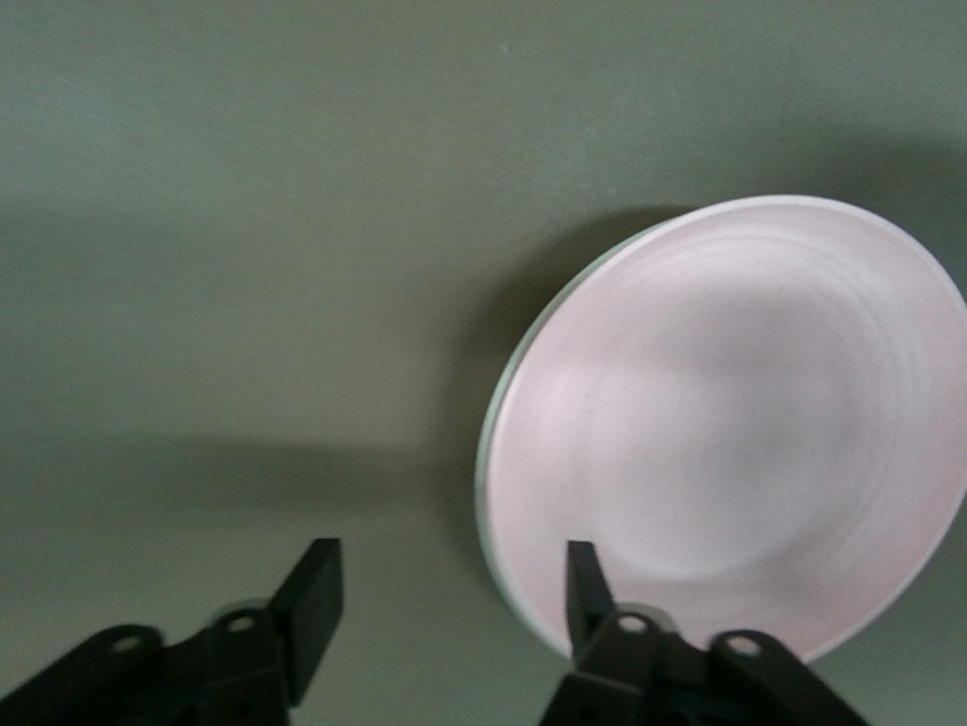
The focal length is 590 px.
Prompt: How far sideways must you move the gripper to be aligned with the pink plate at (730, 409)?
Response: Maybe 0.109 meters right.

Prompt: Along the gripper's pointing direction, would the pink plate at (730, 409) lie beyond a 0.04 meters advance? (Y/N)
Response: Y

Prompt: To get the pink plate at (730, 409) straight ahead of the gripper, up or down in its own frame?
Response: Go up.

